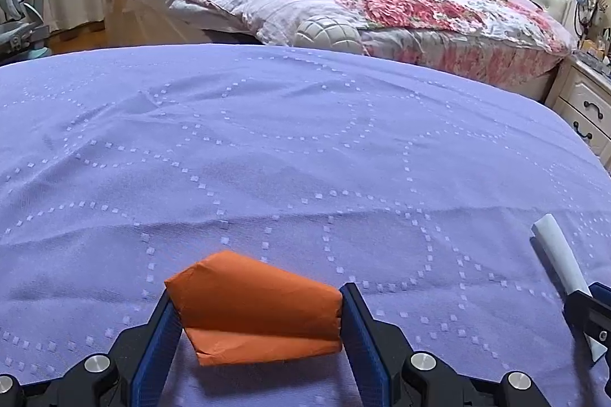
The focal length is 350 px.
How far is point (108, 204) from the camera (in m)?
0.173
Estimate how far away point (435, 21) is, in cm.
54.9
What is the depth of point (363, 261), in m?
0.156
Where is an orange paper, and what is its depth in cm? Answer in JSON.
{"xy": [255, 311], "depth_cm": 10.6}
